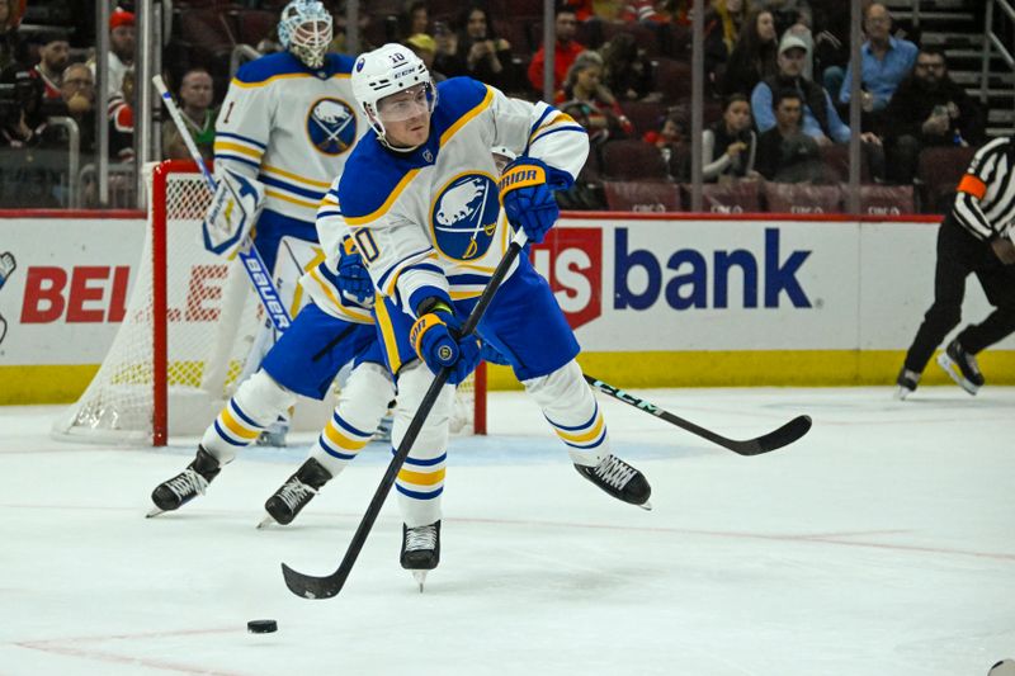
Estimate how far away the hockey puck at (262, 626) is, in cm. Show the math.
Opposite edges: (246, 626), (277, 626)
Physical span ≈ 5.2 cm
Span in the image = 277 - 246 = 31 px
Focal length ≈ 3640 px
Depth = focal length × physical span / span in the image = 3640 × 5.2 / 31 = 610.6 cm
